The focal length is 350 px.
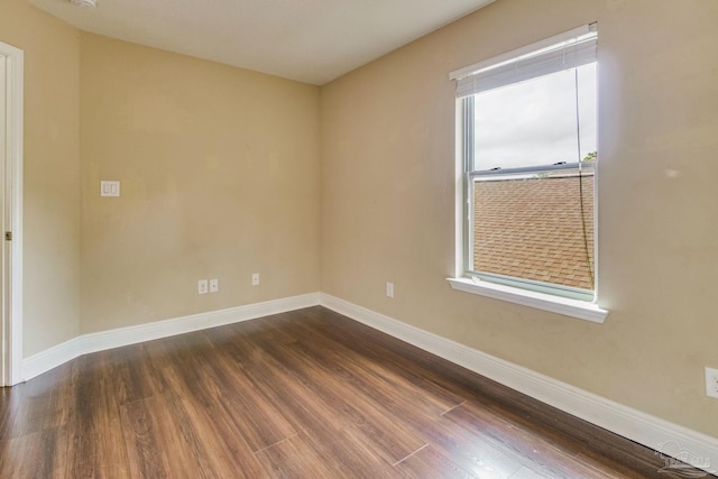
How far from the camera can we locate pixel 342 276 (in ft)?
12.4

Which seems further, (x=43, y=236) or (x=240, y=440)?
(x=43, y=236)

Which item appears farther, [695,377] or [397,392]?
[397,392]

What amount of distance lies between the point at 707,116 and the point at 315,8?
7.27 ft

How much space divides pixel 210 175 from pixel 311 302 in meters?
1.75

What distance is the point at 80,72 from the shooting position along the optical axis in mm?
2660

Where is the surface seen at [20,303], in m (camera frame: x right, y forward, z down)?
(-2.23, 2.31, 0.42)

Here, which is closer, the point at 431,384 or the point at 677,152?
the point at 677,152

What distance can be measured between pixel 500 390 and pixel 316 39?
289cm

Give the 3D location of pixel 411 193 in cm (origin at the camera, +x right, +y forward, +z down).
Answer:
(43, 292, -38)

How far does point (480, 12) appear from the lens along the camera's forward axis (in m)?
2.33

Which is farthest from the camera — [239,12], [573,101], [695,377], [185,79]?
[185,79]

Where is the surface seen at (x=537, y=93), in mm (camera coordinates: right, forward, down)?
(1094, 2148, -892)

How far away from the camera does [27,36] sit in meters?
2.29

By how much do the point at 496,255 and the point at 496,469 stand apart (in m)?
1.32

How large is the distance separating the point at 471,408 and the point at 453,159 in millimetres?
1647

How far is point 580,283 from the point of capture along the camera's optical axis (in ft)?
6.54

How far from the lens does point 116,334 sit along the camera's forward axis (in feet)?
9.48

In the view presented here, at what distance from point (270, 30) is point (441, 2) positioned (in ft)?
4.11

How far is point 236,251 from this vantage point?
11.5 feet

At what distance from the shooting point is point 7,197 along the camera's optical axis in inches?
87.7

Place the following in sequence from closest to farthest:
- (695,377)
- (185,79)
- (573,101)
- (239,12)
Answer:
(695,377)
(573,101)
(239,12)
(185,79)

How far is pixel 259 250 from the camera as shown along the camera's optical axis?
3650 millimetres
